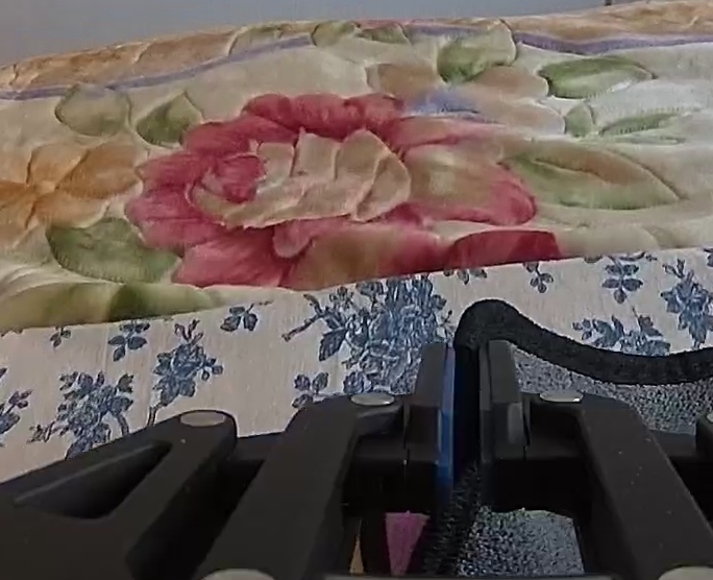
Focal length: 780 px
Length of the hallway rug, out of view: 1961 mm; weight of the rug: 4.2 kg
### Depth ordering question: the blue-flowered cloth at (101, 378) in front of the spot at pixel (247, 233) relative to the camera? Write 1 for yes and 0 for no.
1

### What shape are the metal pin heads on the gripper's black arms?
Round

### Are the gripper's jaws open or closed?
Nearly closed

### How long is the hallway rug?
1961 mm

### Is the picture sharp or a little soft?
A little soft

